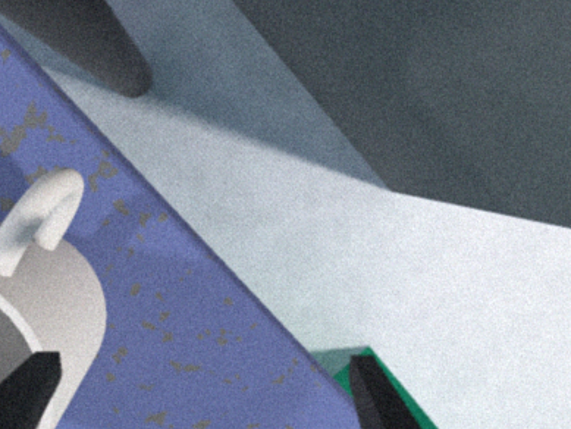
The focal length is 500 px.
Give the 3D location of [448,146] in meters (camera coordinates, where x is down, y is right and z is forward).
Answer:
(-0.092, 0.221, 0.699)

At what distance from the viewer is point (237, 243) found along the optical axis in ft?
3.647

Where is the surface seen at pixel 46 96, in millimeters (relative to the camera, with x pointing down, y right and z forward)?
(-51, -104, 210)

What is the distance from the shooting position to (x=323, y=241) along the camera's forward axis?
3.747 ft

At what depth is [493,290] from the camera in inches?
48.04

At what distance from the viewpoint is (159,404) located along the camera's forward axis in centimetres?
23.4

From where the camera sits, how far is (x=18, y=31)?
0.992 metres

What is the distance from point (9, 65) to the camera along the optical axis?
20.7cm

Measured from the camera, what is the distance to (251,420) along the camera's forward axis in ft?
0.795

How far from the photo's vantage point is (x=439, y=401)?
1.235 metres

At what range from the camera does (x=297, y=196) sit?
112.0cm
